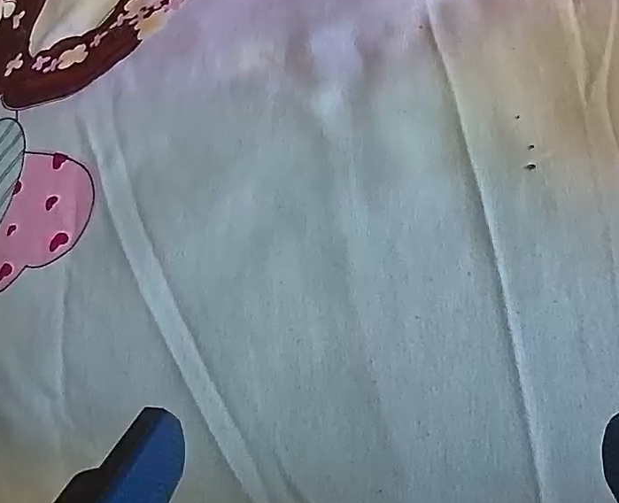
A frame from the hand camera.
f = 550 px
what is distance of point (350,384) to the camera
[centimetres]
I'd say 15.6 cm.
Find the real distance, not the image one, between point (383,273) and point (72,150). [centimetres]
approx 14.3 cm
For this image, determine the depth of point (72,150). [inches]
8.4 in or so.
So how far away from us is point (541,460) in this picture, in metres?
I'd say 0.136 m.
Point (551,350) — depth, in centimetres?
It's 14.7 cm away.
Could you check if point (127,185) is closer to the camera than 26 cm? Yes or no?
yes
